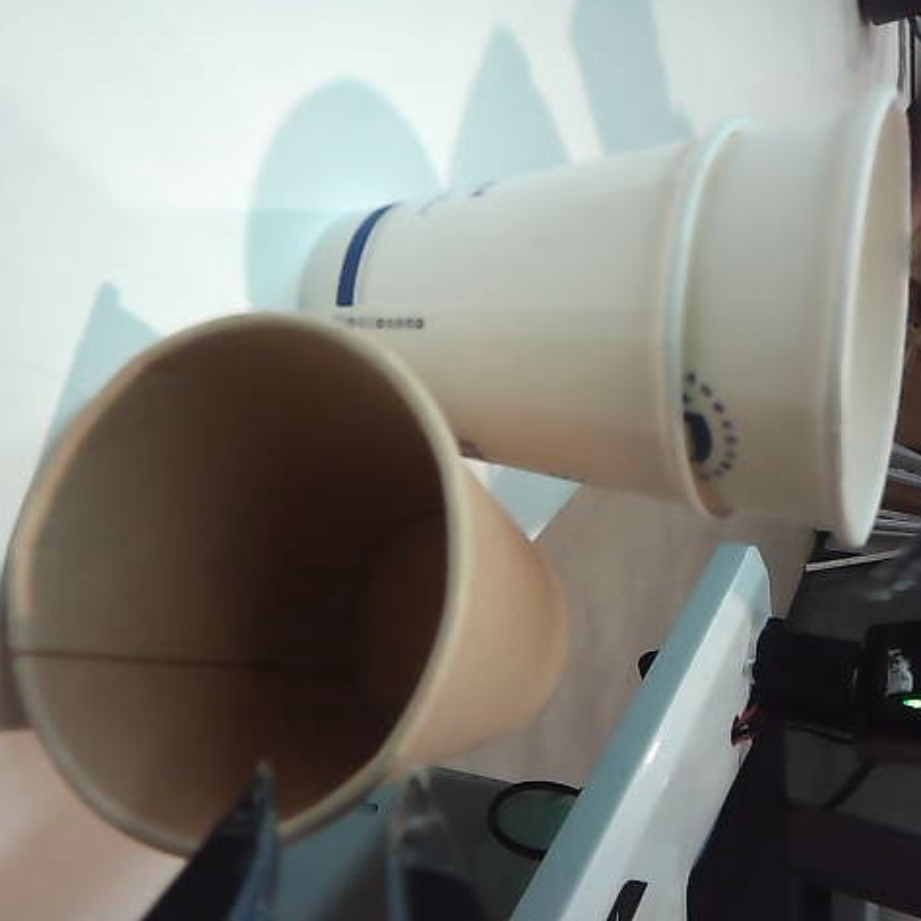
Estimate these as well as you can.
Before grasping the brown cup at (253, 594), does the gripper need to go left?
Yes.

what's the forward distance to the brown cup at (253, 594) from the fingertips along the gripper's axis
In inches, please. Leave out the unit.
3.0

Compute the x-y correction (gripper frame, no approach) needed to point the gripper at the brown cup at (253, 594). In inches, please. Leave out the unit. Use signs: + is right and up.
(-1.0, -1.2)

